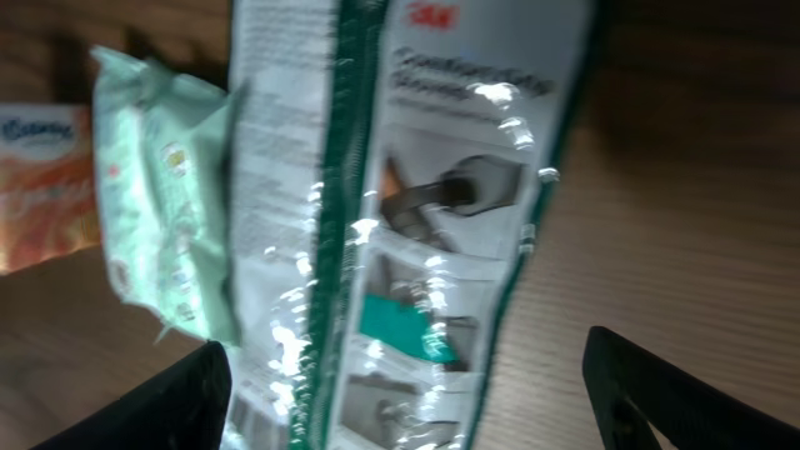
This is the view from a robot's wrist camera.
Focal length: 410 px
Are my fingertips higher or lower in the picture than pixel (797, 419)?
higher
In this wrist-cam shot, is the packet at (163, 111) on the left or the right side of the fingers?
left
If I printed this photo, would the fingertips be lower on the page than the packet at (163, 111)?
yes
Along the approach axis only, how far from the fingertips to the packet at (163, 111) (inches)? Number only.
3
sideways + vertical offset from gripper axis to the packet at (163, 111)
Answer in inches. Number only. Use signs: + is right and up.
(-4, 2)
